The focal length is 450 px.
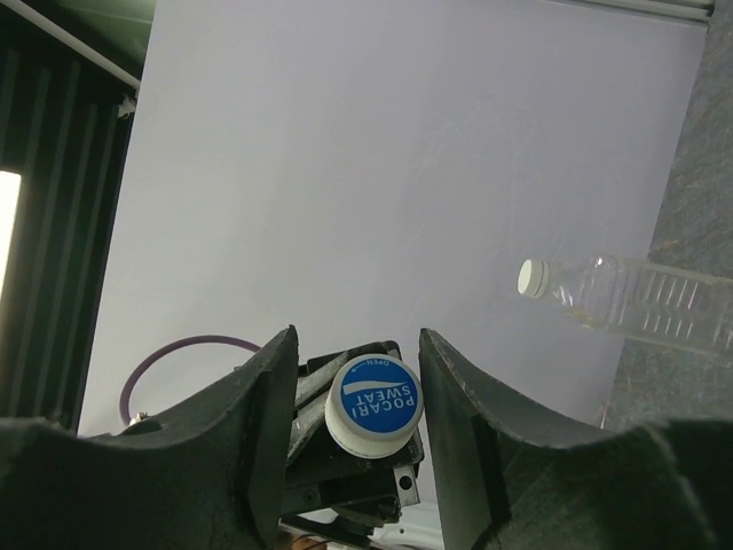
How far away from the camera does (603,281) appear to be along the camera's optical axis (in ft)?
1.48

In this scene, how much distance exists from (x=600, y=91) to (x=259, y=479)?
2.838ft

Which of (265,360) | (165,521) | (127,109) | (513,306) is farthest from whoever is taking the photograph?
(127,109)

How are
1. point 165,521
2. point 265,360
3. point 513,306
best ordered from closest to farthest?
point 165,521 → point 265,360 → point 513,306

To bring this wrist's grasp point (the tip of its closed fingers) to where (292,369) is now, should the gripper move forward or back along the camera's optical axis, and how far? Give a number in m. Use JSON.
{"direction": "back", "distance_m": 0.019}

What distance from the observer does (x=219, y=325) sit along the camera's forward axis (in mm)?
847

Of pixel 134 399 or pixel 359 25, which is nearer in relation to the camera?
pixel 359 25

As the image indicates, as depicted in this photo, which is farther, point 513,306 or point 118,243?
point 118,243

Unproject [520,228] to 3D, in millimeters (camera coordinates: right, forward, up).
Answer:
(273, 782, 83)

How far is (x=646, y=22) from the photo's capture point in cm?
74.1

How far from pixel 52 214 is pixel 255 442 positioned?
2406mm

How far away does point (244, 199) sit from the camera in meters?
0.83

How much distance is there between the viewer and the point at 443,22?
30.55 inches

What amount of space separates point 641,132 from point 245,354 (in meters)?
0.80

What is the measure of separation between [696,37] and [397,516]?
0.88m

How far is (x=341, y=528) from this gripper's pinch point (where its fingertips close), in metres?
0.45

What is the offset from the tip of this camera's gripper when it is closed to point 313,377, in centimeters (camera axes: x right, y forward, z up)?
(-1.9, 3.6, -2.1)

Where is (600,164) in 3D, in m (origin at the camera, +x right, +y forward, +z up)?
(0.405, 0.761, 0.191)

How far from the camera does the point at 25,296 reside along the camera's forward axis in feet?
6.58

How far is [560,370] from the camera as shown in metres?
0.79

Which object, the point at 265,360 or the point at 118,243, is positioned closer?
the point at 265,360

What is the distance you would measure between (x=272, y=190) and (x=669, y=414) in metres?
0.70

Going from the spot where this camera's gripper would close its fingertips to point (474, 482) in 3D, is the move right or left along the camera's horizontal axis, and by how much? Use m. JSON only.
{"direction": "right", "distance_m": 0.020}

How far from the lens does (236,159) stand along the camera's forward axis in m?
0.83

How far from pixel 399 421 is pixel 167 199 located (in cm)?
82.5

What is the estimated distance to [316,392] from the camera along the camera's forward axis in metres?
0.18

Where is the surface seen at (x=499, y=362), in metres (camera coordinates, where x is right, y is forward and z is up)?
(0.241, 0.798, -0.155)
